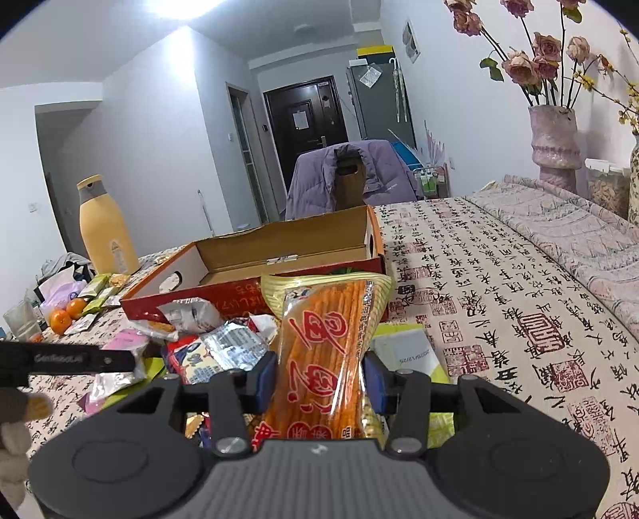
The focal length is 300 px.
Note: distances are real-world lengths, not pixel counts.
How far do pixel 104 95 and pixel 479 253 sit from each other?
4027 mm

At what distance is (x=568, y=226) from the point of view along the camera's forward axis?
376mm

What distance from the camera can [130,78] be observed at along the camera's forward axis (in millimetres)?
2160

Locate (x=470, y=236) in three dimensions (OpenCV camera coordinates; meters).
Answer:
(0.247, -0.085, 0.442)

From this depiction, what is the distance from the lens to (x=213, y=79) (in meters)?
2.59

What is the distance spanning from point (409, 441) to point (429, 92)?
2.37m

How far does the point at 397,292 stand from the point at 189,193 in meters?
3.00

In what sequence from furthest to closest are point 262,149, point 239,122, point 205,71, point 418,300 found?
point 262,149 → point 239,122 → point 205,71 → point 418,300

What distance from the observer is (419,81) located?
187.2 centimetres

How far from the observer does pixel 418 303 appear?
309 mm

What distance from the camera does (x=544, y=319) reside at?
0.744 feet

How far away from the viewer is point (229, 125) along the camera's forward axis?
3.01m

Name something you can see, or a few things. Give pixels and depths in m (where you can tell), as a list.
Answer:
- box (240, 292): 0.290 m
- glass (22, 323)

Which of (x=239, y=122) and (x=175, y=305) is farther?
(x=239, y=122)

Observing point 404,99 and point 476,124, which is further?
point 404,99

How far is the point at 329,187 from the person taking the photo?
1233 mm

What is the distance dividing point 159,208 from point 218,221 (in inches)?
29.30

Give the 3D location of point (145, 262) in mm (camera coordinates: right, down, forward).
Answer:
(-535, -81, 797)
